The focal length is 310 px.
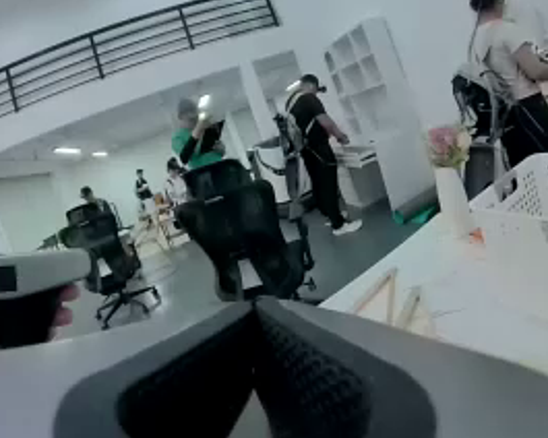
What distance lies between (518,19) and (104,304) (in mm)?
4202

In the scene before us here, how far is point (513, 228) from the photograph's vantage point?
0.44 meters

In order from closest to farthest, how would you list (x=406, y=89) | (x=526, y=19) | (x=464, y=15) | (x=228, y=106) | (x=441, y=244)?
(x=441, y=244) < (x=526, y=19) < (x=464, y=15) < (x=406, y=89) < (x=228, y=106)

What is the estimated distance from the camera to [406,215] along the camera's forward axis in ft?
9.09

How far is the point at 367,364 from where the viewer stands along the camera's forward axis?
76 mm

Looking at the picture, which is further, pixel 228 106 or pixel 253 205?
pixel 228 106

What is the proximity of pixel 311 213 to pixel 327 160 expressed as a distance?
109.1 centimetres

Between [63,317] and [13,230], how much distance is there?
238.01 inches

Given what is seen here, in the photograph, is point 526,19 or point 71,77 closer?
point 526,19

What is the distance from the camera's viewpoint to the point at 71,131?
13.876 ft

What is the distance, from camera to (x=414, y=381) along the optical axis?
0.216ft

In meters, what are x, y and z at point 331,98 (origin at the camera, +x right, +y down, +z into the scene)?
(0.772, -1.547, 3.820)

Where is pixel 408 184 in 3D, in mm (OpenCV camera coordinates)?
(1324, -301, 2966)

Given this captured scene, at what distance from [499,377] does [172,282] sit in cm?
357.7

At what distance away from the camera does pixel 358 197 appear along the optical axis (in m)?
3.49

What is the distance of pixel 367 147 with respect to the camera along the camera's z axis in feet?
9.76

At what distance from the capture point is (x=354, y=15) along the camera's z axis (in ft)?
9.43

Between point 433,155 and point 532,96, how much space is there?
120.2 centimetres

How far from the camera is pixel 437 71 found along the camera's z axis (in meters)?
2.36

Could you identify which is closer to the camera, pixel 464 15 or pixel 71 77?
pixel 464 15

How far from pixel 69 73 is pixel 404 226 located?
493.8cm

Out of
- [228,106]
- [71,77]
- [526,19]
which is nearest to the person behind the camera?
[526,19]

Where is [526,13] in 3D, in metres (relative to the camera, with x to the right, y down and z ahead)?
(1.675, -1.222, 1.432)
